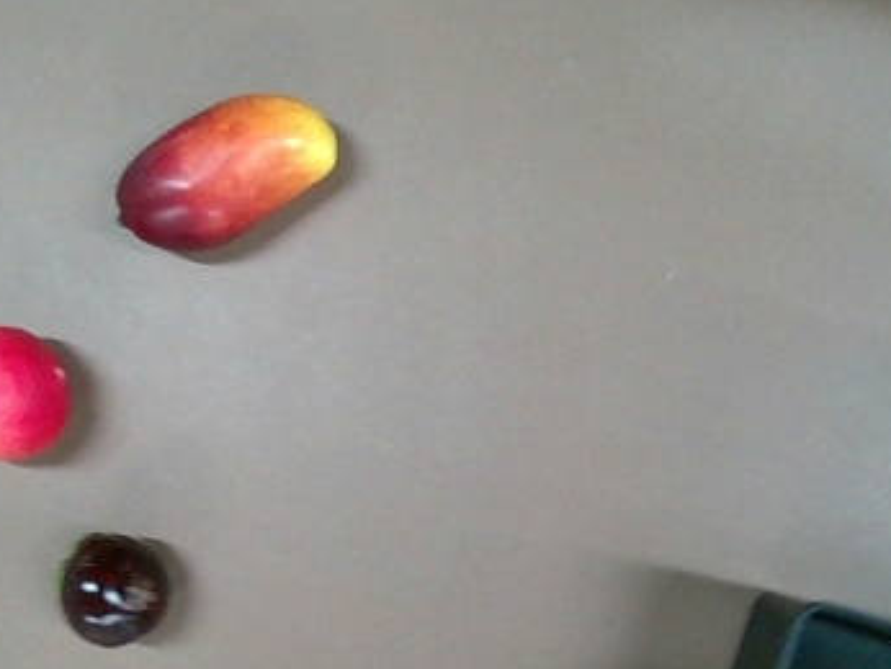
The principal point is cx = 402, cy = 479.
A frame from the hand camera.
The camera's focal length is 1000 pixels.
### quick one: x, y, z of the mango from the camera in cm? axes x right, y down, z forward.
(-8.2, -16.5, 51.2)

